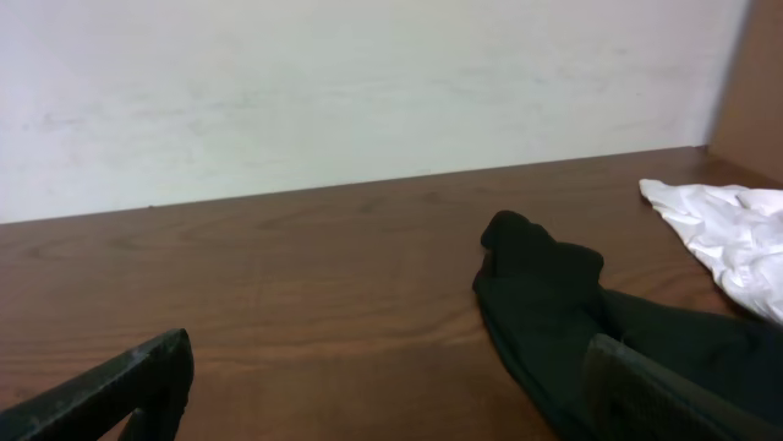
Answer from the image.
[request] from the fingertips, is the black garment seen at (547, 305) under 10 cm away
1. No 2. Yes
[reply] 1. No
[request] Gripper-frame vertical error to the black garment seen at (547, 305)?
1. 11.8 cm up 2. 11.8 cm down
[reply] 2. 11.8 cm down
